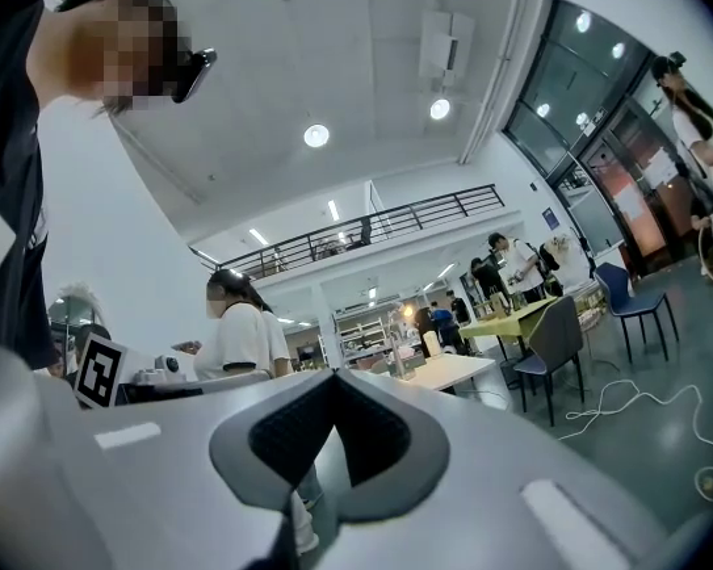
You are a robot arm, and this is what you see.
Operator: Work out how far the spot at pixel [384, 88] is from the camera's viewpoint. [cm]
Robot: about 333.0 centimetres
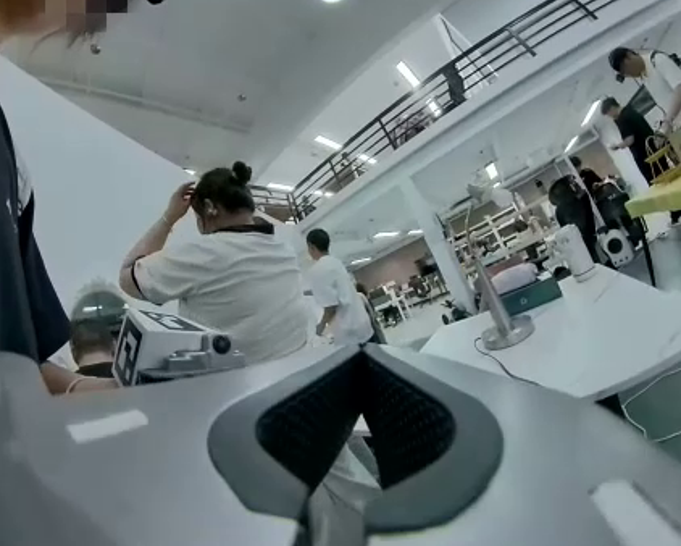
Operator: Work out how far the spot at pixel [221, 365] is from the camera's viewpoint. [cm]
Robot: about 20.9 centimetres
